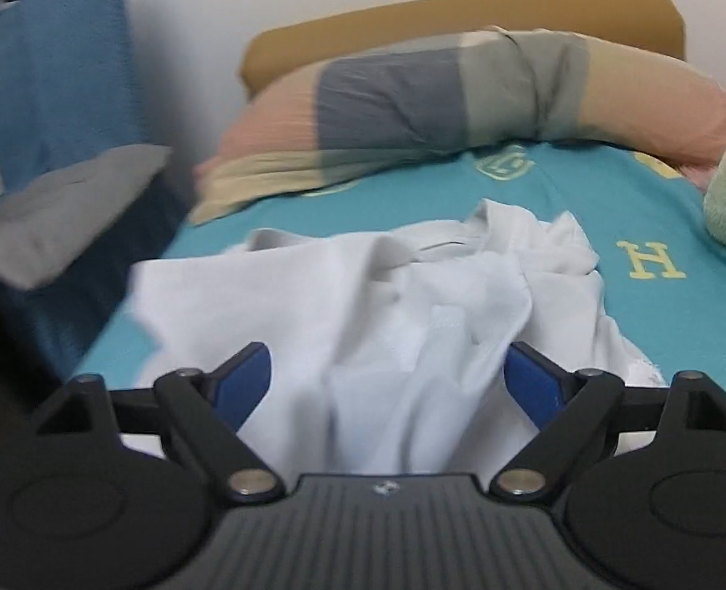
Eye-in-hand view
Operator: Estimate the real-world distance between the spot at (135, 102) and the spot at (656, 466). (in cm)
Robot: about 93.6 cm
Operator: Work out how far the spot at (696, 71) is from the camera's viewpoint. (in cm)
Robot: about 42.8 cm
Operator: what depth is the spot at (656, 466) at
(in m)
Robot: about 0.056 m
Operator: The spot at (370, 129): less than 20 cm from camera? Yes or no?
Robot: no
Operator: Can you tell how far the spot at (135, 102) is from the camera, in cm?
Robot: about 75.4 cm
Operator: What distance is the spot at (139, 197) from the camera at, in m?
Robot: about 0.746 m
